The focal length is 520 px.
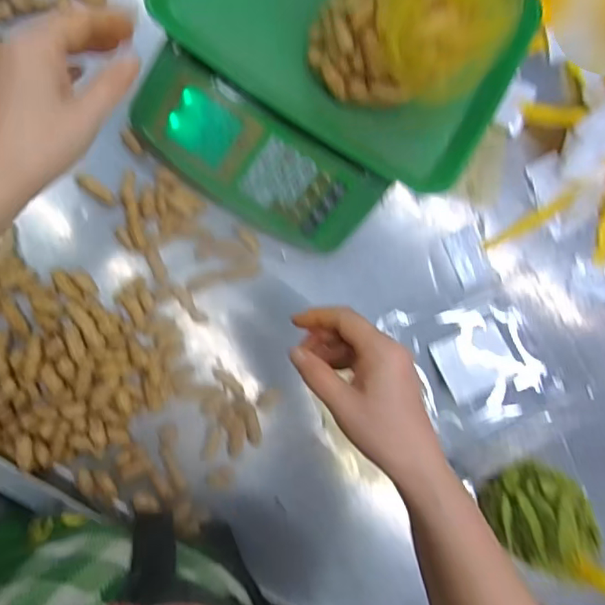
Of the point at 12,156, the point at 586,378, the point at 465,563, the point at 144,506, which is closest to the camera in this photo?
the point at 12,156

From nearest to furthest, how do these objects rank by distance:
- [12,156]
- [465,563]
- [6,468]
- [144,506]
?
[12,156] → [465,563] → [6,468] → [144,506]

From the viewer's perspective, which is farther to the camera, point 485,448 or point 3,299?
point 485,448

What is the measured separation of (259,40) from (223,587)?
0.41 m

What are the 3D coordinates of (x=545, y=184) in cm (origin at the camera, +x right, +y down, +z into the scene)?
(25.9, -13.1, 58.9)

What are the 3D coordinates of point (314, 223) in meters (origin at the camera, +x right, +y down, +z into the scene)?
(0.009, -0.074, 0.480)

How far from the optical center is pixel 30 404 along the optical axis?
1.425 ft

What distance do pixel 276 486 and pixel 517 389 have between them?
0.26 metres

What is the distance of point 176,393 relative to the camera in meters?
0.48

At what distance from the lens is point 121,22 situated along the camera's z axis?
0.29 m

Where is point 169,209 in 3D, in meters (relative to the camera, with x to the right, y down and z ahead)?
(-0.126, -0.088, 0.469)

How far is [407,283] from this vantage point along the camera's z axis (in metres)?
0.56

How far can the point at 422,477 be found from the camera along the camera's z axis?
340 mm

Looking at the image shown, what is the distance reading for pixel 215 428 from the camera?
49.2 centimetres

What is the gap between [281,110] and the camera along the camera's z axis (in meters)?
0.42

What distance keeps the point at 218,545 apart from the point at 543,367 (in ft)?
1.19

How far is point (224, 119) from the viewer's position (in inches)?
17.16

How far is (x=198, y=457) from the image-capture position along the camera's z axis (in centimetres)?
48.7

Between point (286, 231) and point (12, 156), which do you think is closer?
point (12, 156)

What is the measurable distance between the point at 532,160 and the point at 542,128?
3.5cm

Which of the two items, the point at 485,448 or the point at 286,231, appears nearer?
the point at 286,231

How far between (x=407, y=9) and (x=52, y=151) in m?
0.23

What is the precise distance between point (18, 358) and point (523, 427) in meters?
0.49
